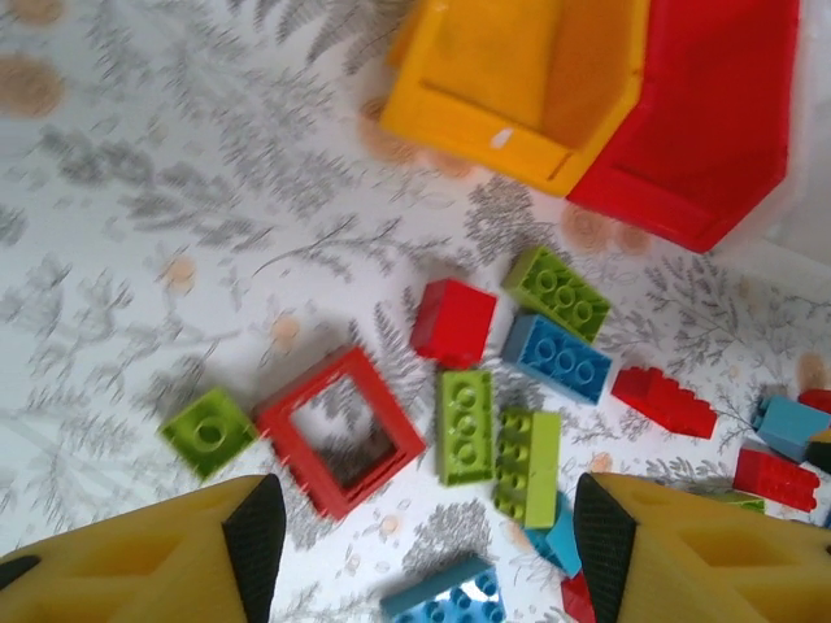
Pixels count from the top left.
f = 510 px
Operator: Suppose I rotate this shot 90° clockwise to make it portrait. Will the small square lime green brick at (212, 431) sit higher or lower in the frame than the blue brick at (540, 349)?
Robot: higher
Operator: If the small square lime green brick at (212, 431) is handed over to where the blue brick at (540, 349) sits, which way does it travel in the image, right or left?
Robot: right
